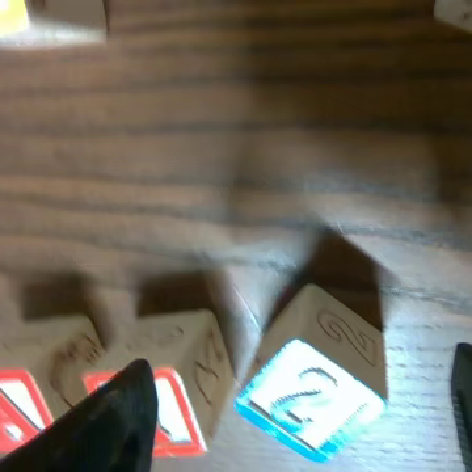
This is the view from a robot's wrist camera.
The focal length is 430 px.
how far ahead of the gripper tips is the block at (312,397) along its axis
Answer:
0.8 cm
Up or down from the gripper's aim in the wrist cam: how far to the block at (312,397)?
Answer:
down 1.1 cm
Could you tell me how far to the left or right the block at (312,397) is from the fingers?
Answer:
right 0.5 cm
